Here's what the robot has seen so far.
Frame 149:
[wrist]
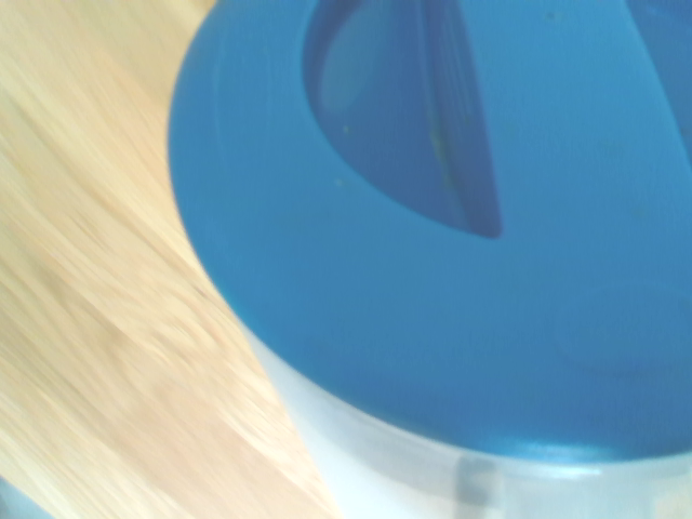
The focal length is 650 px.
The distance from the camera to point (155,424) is 35.8 cm.
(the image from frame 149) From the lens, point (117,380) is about 34.8 cm away.
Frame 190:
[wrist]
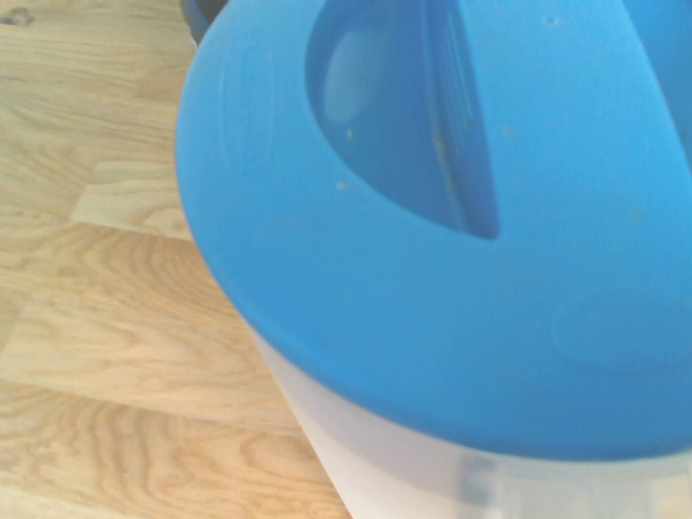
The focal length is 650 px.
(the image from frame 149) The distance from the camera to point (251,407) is 36.4 cm.
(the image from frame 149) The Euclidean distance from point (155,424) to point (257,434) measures 5.5 cm.
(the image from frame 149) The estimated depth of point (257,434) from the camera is 36.8 cm.
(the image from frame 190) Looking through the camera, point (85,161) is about 41.1 cm away.
